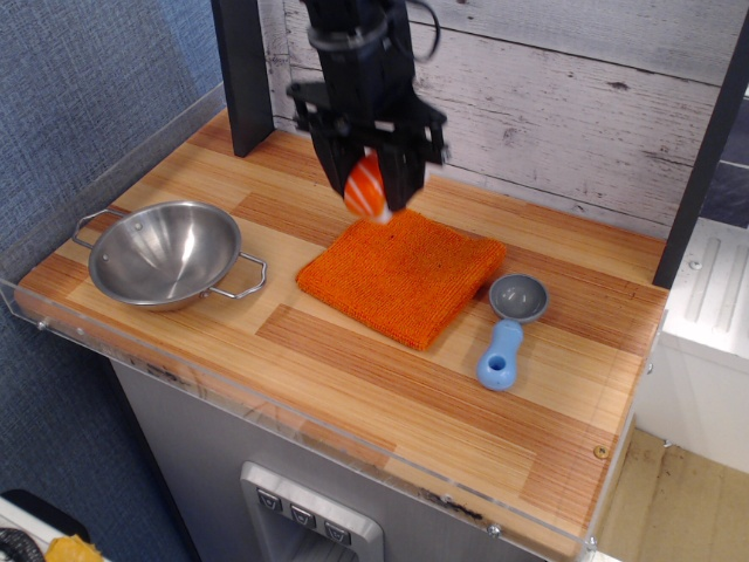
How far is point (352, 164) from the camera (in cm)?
43.7
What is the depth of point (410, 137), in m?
0.384
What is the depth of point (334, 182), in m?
0.433
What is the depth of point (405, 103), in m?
0.382
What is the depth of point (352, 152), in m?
0.433
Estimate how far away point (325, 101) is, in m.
0.396
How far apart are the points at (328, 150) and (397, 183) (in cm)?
4.7
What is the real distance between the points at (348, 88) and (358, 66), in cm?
1.8
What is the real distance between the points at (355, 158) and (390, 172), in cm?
4.9
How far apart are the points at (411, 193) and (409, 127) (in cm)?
6.0
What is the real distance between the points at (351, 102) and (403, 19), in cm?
5.1
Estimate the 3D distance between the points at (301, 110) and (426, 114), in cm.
8.6
